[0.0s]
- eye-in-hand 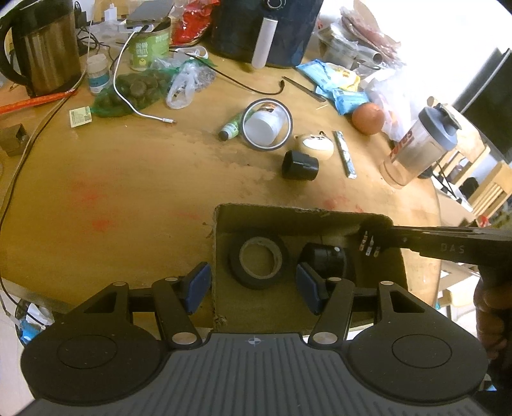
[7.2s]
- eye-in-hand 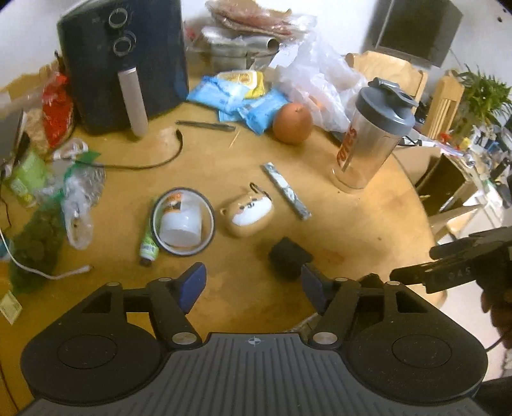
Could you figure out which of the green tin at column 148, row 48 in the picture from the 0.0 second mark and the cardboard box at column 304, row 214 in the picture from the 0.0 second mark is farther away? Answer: green tin
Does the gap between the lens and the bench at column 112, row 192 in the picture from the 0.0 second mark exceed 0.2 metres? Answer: Yes.
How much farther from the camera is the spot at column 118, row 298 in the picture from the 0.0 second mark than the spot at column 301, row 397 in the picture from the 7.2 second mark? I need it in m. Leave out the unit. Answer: 0.038
